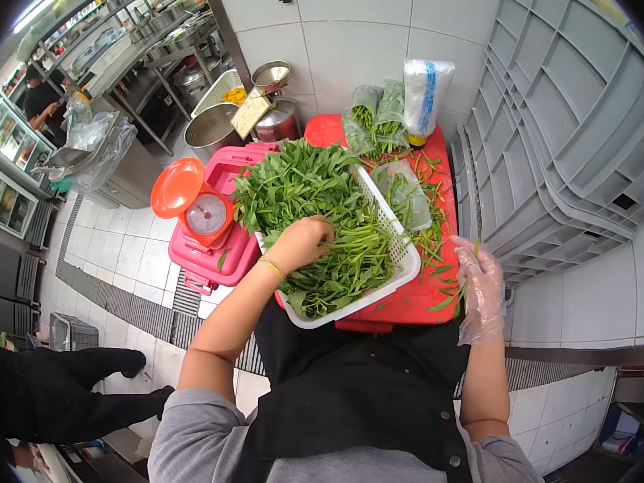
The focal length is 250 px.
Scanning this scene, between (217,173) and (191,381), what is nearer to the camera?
(191,381)

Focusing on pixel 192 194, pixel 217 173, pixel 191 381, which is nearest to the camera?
pixel 191 381

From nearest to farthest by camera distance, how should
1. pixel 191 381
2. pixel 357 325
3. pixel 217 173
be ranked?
pixel 191 381, pixel 357 325, pixel 217 173

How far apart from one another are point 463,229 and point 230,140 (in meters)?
0.883

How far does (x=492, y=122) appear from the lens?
45.7 centimetres

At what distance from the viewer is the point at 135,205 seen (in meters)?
1.493

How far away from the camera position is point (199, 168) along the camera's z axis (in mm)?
512

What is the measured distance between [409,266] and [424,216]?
16.6cm

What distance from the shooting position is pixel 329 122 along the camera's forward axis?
801mm

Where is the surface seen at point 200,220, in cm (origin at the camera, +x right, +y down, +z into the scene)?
(-32.1, -5.7, 59.6)

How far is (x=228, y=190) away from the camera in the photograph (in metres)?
0.737

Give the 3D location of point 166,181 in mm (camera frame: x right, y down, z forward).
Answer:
(-392, -152, 524)

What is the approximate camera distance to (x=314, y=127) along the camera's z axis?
2.616ft

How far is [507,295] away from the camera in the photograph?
77.1 centimetres

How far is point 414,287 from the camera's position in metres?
0.589

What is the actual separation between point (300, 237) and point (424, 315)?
1.208 feet

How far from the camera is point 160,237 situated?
137.1cm

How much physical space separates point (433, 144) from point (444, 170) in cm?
11.0

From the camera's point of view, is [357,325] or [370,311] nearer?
[370,311]

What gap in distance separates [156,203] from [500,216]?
2.635 ft

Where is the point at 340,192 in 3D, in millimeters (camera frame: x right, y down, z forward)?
(45, -120, 604)

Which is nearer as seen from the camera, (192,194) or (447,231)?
(192,194)

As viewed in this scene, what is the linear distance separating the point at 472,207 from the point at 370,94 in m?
0.438
